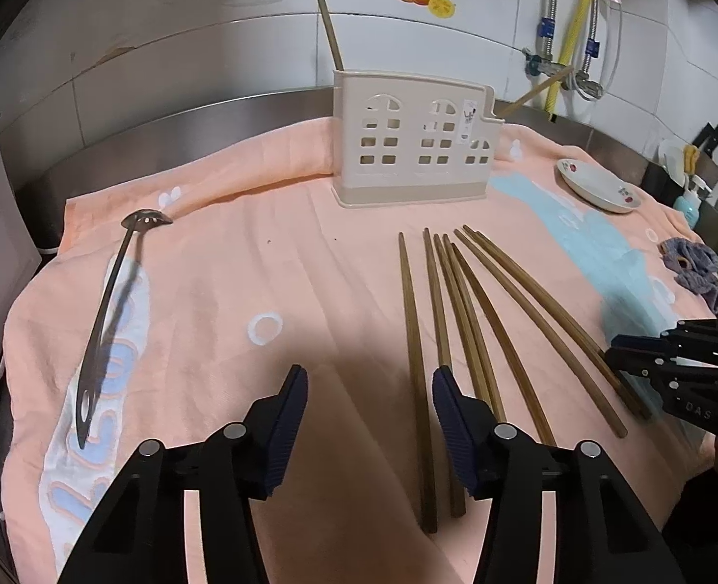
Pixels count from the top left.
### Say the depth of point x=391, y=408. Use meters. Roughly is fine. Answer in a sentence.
From the lens, point x=391, y=408 is about 0.16 m away.

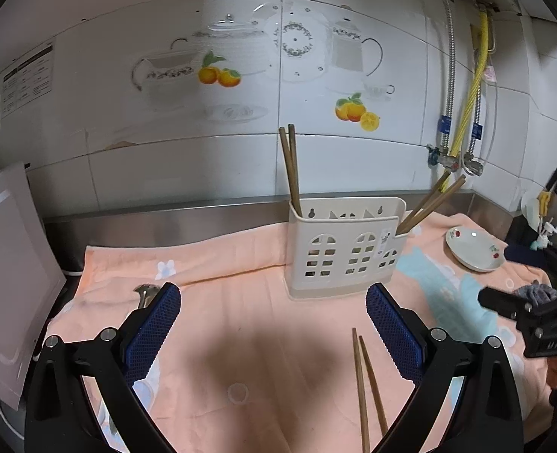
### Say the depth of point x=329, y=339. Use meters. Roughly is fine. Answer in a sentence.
From the lens, point x=329, y=339 is about 0.28 m away.

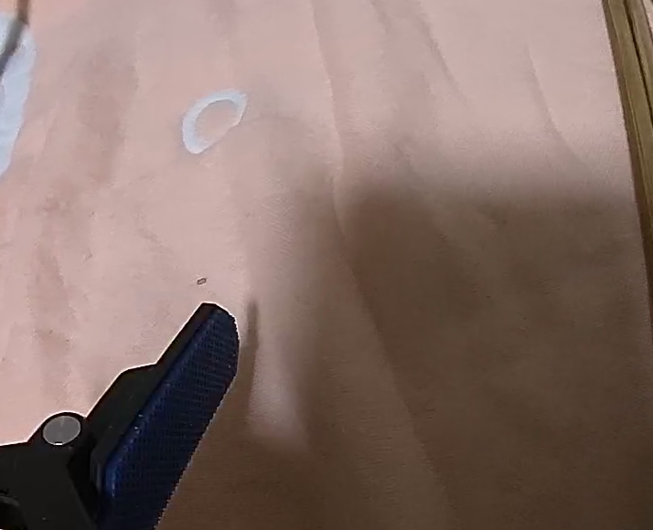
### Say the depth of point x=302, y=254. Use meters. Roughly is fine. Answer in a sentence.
From the lens, point x=302, y=254 is about 0.15 m away.

